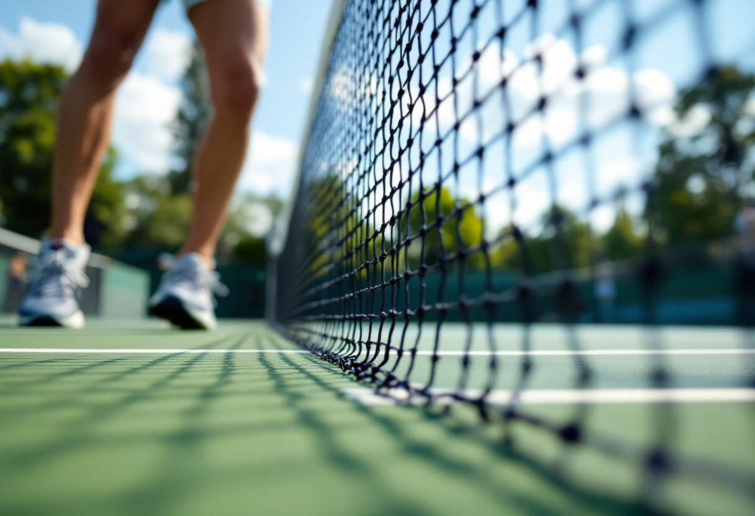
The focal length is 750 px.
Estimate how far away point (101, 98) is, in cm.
122.9
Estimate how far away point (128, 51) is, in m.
1.23
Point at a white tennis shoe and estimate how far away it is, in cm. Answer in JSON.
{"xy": [56, 285], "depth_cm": 118.3}
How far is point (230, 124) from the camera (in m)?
1.22
